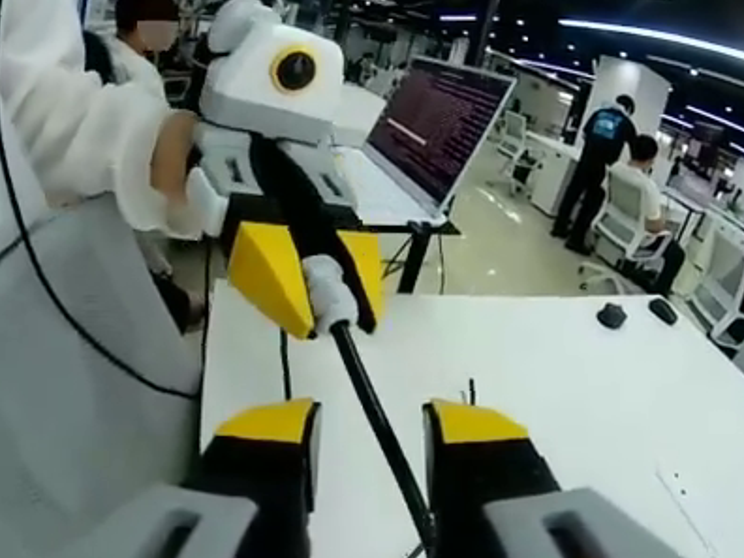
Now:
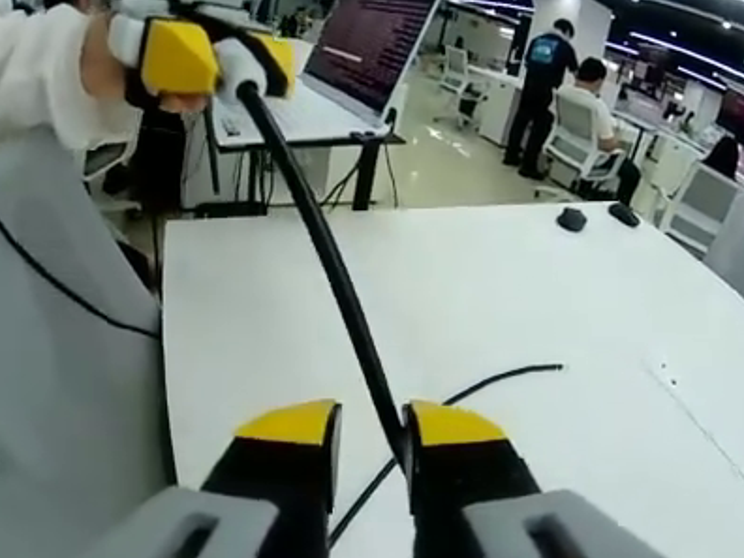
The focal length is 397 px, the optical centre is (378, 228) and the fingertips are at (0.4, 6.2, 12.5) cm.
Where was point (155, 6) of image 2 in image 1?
[236, 140]
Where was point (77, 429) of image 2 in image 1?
[114, 483]
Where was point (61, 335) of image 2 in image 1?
[106, 398]
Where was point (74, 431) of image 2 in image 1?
[111, 485]
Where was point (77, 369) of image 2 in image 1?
[120, 430]
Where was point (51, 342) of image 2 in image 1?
[96, 403]
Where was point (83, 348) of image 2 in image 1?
[126, 410]
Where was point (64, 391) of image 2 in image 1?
[105, 450]
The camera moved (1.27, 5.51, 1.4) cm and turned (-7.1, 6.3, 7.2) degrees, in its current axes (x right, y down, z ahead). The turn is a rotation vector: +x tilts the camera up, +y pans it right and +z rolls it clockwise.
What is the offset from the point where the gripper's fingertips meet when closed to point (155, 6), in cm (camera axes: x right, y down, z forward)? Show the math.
In image 1: (236, 140)
Lens distortion: too large to triangulate
Estimated depth ≈ 17.6 cm
Right of the camera ≈ -12.9 cm
Down from the camera ≈ -12.8 cm
Offset = (right, down, depth) - fingertips = (-12.9, -12.8, 17.6) - (0.4, 6.2, 12.5) = (-13.3, -19.0, 5.1) cm
Is that point where the fingertips would close? no
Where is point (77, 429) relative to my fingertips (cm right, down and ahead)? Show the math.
In image 1: (114, 483)
Lens distortion: too large to triangulate
Estimated depth ≈ 19.3 cm
Right of the camera ≈ -21.3 cm
Down from the camera ≈ 14.2 cm
Offset = (right, down, depth) - fingertips = (-21.3, 14.2, 19.3) - (0.4, 6.2, 12.5) = (-21.7, 8.0, 6.8) cm
Is that point where the fingertips would close? no
